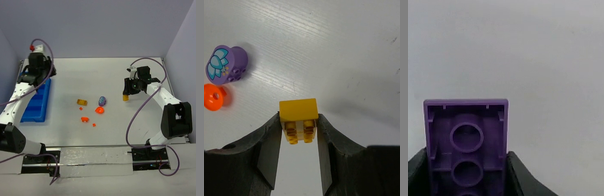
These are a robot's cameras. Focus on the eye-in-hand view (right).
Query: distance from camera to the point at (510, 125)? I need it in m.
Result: 0.417
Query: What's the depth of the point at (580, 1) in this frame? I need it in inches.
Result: 19.0
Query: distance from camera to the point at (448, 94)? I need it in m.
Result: 0.401
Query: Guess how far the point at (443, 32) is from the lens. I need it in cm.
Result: 41.4
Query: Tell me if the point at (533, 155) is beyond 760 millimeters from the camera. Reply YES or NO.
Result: NO
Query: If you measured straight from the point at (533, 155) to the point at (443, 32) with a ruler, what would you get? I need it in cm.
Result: 18.8
